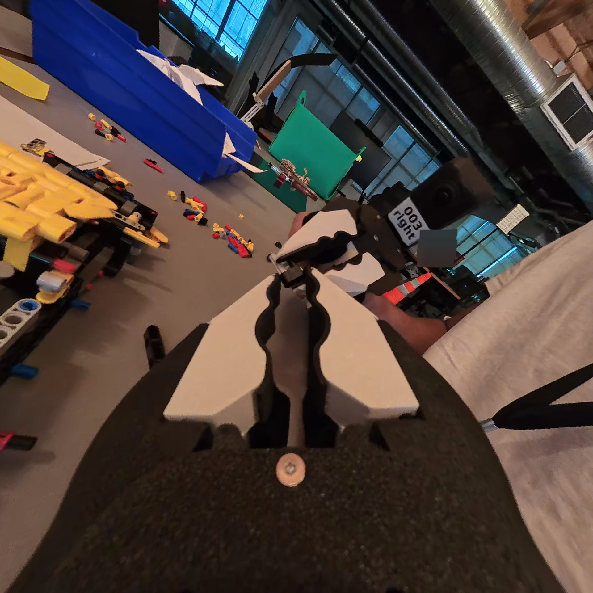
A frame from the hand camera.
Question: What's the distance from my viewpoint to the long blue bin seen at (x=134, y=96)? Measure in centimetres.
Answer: 35.9 centimetres

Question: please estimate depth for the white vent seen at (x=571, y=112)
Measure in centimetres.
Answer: 263.4 centimetres

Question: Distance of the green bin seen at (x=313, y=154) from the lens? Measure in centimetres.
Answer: 124.1 centimetres

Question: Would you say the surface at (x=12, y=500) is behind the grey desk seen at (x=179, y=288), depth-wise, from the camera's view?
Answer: no

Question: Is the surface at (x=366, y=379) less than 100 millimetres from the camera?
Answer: yes

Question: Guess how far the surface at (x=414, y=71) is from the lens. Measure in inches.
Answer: 169.0 inches

